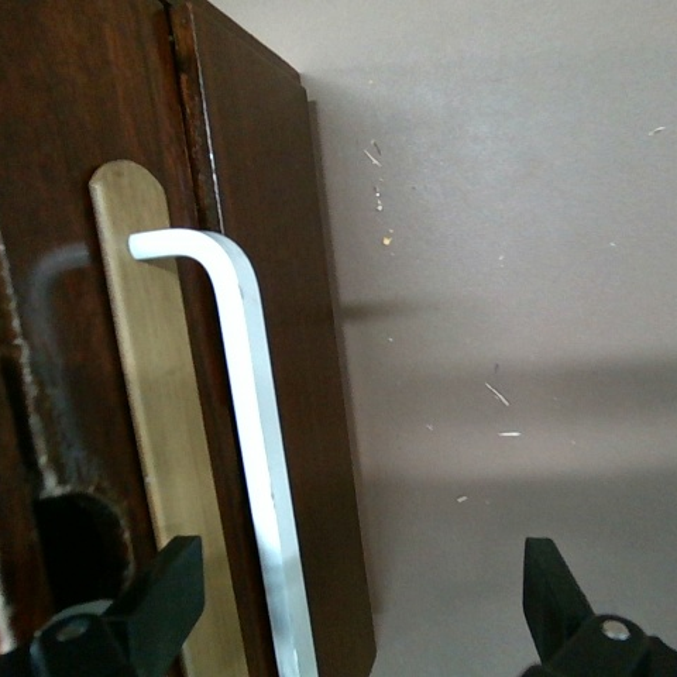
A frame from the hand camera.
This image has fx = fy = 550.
gap between jaw tips and the handle at 230,271? In centimeters, please. Answer: 9.1 cm
